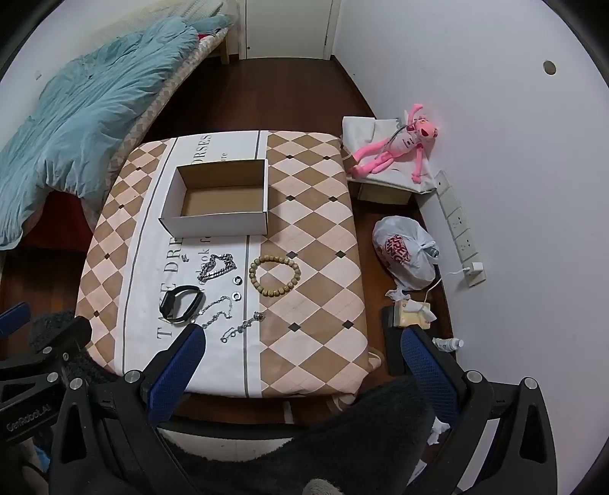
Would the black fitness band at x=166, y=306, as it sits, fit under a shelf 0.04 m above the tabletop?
yep
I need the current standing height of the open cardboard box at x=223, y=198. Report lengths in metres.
0.068
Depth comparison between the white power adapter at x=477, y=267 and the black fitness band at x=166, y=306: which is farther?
white power adapter
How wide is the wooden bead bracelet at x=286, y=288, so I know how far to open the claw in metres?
0.080
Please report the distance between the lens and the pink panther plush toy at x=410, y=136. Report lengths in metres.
0.764
